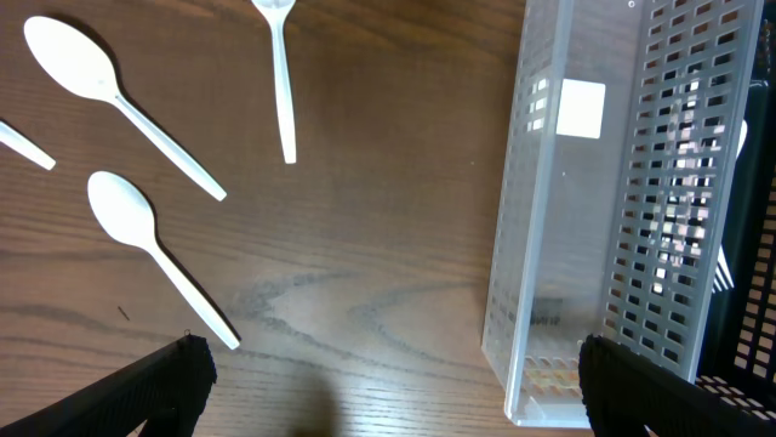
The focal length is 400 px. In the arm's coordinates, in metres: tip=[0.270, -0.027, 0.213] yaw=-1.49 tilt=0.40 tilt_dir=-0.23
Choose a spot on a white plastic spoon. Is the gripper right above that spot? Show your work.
White plastic spoon: at (12, 138)
Spot straight below the gripper: (353, 240)
Error right in the image ≈ -0.245 m
Error up in the image ≈ 0.075 m
Image right, in the arm's axes = (cos(yaw), sin(yaw)) = (cos(-1.49), sin(-1.49)) = (0.081, -0.997)
Image up, in the arm's axes = (-sin(yaw), cos(yaw)) = (0.997, 0.081)
Move = error right × image right + error up × image up = -0.245 × (0.081, -0.997) + 0.075 × (0.997, 0.081) = (0.055, 0.250) m
Goal = tip + move = (0.270, -0.027) + (0.055, 0.250) = (0.325, 0.223) m
Length of the move = √(0.055² + 0.250²) = 0.256 m
Lined up (within 0.02 m)? 0.256 ≥ 0.02, so no
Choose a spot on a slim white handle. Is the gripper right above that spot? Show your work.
Slim white handle: at (163, 141)
Spot straight below the gripper: (353, 240)
Error right in the image ≈ -0.142 m
Error up in the image ≈ 0.076 m
Image right, in the arm's axes = (cos(yaw), sin(yaw)) = (cos(-1.49), sin(-1.49)) = (0.081, -0.997)
Image up, in the arm's axes = (-sin(yaw), cos(yaw)) = (0.997, 0.081)
Move = error right × image right + error up × image up = -0.142 × (0.081, -0.997) + 0.076 × (0.997, 0.081) = (0.064, 0.148) m
Goal = tip + move = (0.270, -0.027) + (0.064, 0.148) = (0.334, 0.121) m
Length of the move = √(0.064² + 0.148²) = 0.161 m
Lined up (within 0.02 m)? 0.161 ≥ 0.02, so no
